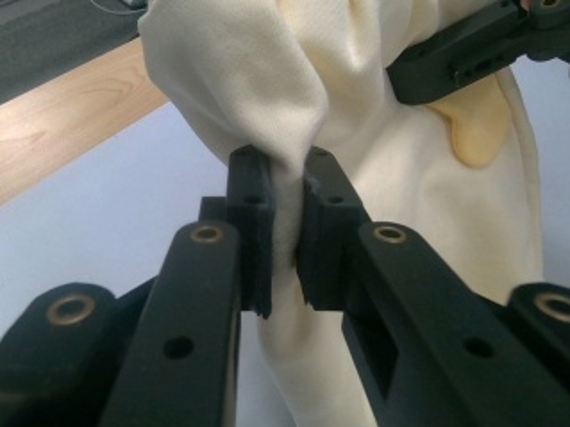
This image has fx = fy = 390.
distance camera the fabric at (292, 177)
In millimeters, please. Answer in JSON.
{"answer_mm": 101}
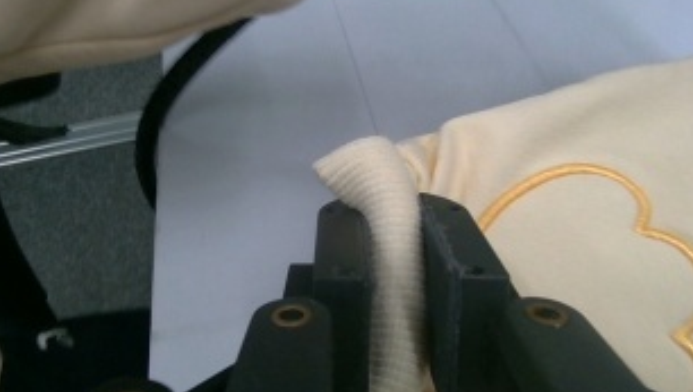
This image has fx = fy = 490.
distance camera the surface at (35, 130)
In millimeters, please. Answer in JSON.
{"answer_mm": 1116}
